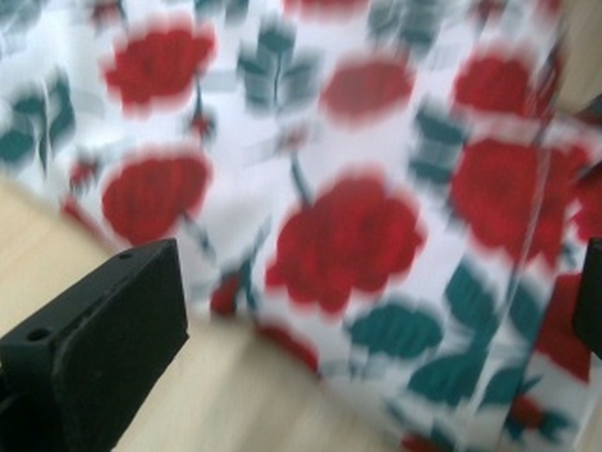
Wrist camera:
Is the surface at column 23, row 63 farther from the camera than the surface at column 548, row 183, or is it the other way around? the surface at column 23, row 63
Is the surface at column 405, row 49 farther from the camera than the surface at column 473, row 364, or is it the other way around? the surface at column 405, row 49
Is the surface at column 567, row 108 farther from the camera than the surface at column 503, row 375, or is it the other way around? the surface at column 567, row 108
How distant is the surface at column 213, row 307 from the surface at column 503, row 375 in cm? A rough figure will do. 8 centimetres
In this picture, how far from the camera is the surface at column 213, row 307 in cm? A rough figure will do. 12 centimetres
